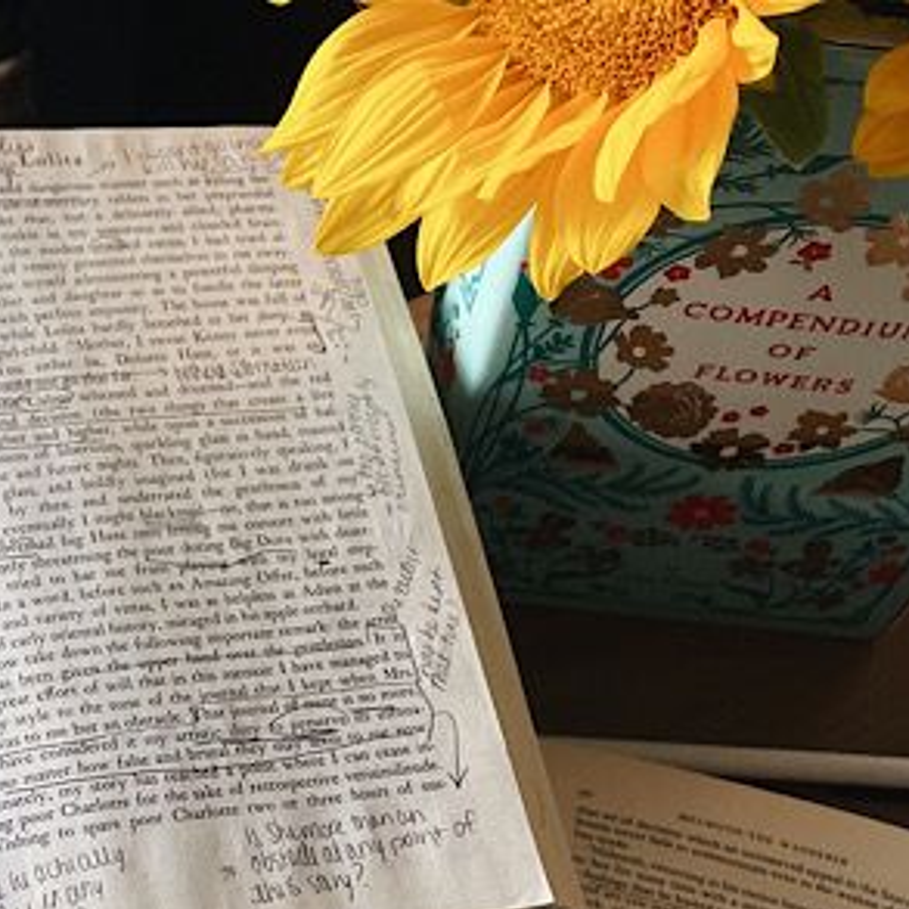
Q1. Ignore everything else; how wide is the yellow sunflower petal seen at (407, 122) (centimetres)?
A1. 1.8

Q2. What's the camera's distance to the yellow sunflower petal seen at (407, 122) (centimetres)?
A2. 59.6

